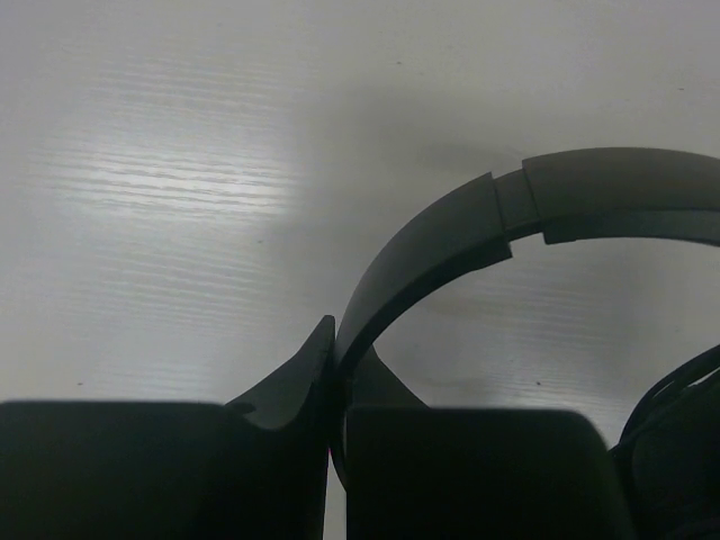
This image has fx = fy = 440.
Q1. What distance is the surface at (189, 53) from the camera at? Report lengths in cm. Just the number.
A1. 20.2

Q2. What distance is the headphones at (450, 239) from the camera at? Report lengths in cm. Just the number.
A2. 7.9

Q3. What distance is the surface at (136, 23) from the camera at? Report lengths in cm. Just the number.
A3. 19.7

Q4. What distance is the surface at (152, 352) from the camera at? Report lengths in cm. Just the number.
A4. 23.2

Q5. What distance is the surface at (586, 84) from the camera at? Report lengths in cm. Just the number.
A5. 22.4

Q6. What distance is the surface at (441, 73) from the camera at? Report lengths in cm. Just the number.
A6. 21.5

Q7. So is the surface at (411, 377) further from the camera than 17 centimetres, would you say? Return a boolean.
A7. True

